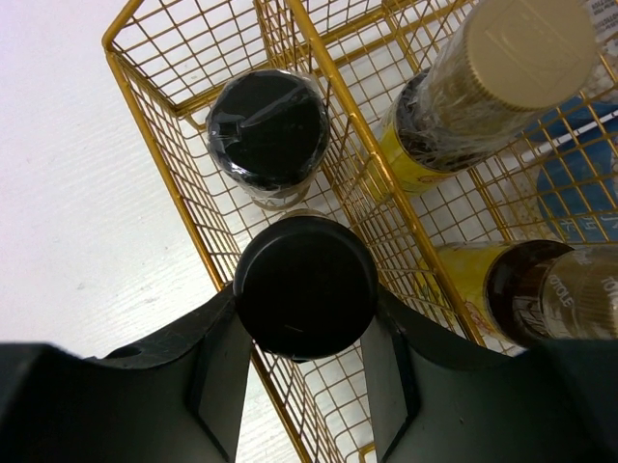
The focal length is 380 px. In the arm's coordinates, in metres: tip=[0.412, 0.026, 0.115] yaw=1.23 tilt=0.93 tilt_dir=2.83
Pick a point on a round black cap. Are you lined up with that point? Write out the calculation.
Round black cap: at (305, 279)
Where the gripper would land, going straight down: (305, 283)
Error right in the image ~ 0.002 m
Error up in the image ~ 0.004 m
Image right, in the arm's axes = (cos(yaw), sin(yaw)) = (cos(1.23), sin(1.23)) = (0.334, 0.942)
Image up, in the arm's axes = (-sin(yaw), cos(yaw)) = (-0.942, 0.334)
Move = error right * image right + error up * image up = 0.002 * (0.334, 0.942) + 0.004 * (-0.942, 0.334) = (-0.003, 0.003) m
Goal = tip + move = (0.412, 0.026) + (-0.003, 0.003) = (0.409, 0.029) m
Distance to move = sqrt((-0.003)**2 + 0.003**2) = 0.004 m
Lined up (within 0.02 m)? 0.004 < 0.02, so yes
